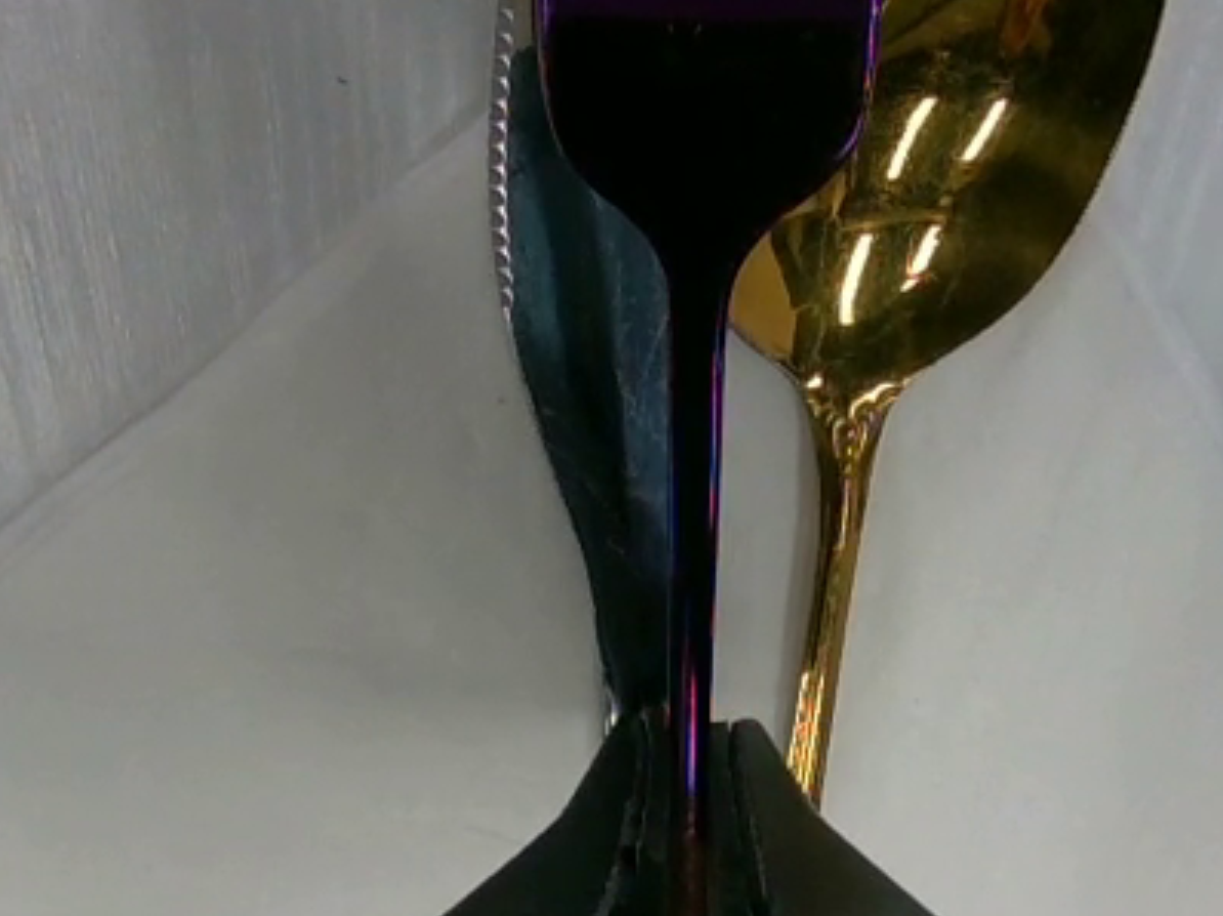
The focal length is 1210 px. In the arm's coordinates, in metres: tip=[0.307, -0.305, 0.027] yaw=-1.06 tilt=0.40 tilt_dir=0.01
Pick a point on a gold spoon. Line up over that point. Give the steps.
Gold spoon: pixel (969, 106)
Where the gripper would land: (667, 697)
Gap right in the picture ≈ 0.028 m
Gap up in the picture ≈ 0.074 m
Picture right, in the arm's axes = (cos(yaw), sin(yaw)) = (cos(-1.06), sin(-1.06)) = (0.489, -0.872)
Picture up, in the arm's axes = (-sin(yaw), cos(yaw)) = (0.872, 0.489)
Move = gap right × picture right + gap up × picture up = 0.028 × (0.489, -0.872) + 0.074 × (0.872, 0.489) = (0.078, 0.012) m
Goal = tip + move = (0.307, -0.305) + (0.078, 0.012) = (0.385, -0.293) m
Length of the move = √(0.078² + 0.012²) = 0.079 m
Already lined up (within 0.02 m)? 0.079 ≥ 0.02, so no
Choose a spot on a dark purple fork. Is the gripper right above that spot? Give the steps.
Dark purple fork: pixel (702, 139)
Where the gripper would land: (667, 697)
Gap right in the picture ≈ -0.002 m
Gap up in the picture ≈ 0.074 m
Picture right, in the arm's axes = (cos(yaw), sin(yaw)) = (cos(-1.06), sin(-1.06)) = (0.489, -0.872)
Picture up, in the arm's axes = (-sin(yaw), cos(yaw)) = (0.872, 0.489)
Move = gap right × picture right + gap up × picture up = -0.002 × (0.489, -0.872) + 0.074 × (0.872, 0.489) = (0.064, 0.038) m
Goal = tip + move = (0.307, -0.305) + (0.064, 0.038) = (0.371, -0.267) m
Length of the move = √(0.064² + 0.038²) = 0.074 m
Lined up (within 0.02 m)? 0.074 ≥ 0.02, so no
